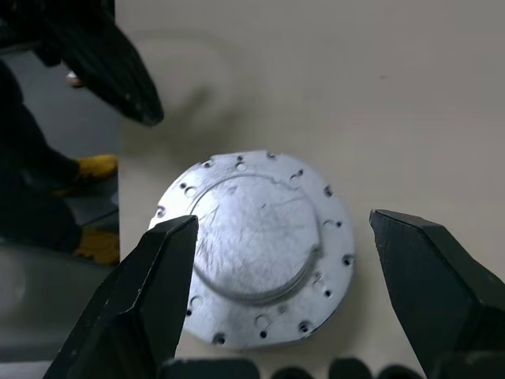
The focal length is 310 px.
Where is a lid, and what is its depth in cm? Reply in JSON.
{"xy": [256, 249], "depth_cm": 12.9}
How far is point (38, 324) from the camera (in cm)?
26.7
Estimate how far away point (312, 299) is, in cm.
12.3
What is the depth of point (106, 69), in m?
0.149
